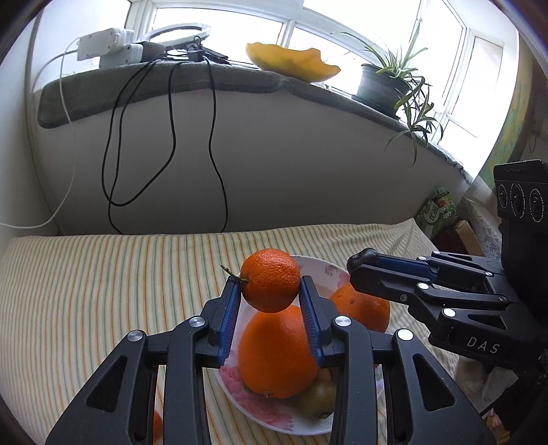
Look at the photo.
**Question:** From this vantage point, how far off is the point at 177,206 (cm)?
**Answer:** Somewhere near 37.0 centimetres.

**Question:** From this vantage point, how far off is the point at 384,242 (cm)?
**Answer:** Somewhere near 32.9 centimetres.

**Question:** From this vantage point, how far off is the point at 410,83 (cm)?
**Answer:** Somewhere near 32.1 centimetres.

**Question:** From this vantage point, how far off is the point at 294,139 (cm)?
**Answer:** Somewhere near 35.0 centimetres.

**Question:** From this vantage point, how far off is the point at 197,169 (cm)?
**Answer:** Somewhere near 33.2 centimetres.

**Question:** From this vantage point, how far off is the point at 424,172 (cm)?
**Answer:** Somewhere near 53.3 centimetres.

